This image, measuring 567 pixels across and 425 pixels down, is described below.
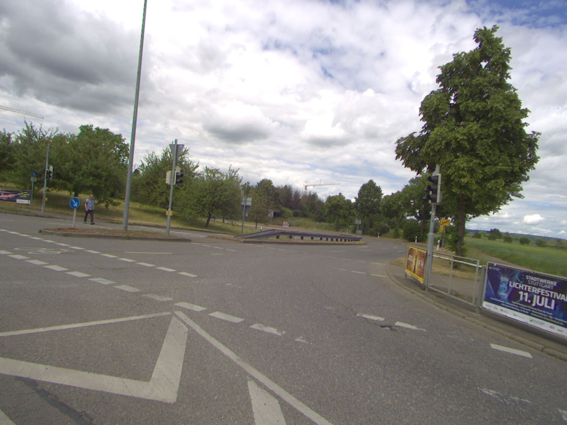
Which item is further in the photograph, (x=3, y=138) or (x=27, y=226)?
(x=3, y=138)

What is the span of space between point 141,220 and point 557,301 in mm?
30131

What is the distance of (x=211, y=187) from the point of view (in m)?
33.6

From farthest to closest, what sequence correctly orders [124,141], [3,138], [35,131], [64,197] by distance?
[124,141] > [64,197] > [35,131] > [3,138]

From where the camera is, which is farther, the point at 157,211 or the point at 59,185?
the point at 157,211

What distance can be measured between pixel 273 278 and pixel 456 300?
178 inches

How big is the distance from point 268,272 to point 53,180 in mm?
25418

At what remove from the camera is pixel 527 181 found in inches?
675

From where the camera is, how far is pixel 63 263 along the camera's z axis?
755 cm

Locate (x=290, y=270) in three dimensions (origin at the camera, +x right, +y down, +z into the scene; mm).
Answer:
(225, 1730, 10867)

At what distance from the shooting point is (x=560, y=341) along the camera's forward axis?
596 cm

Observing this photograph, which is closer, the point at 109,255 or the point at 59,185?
the point at 109,255

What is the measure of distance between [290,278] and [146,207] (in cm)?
3288

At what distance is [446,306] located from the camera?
25.2 ft

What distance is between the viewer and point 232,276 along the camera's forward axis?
8.56m

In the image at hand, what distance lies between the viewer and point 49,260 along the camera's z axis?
25.2ft

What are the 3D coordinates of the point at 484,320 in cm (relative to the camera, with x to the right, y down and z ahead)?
(389, 202, 682)

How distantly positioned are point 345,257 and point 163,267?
36.8 feet

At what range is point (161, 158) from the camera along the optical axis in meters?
38.9

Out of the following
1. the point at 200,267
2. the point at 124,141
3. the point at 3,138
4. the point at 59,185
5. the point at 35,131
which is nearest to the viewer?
the point at 200,267

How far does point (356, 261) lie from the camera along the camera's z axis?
53.9 feet

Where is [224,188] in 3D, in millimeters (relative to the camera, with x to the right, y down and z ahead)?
(-5953, -2280, 35045)

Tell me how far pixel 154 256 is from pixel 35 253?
300 centimetres
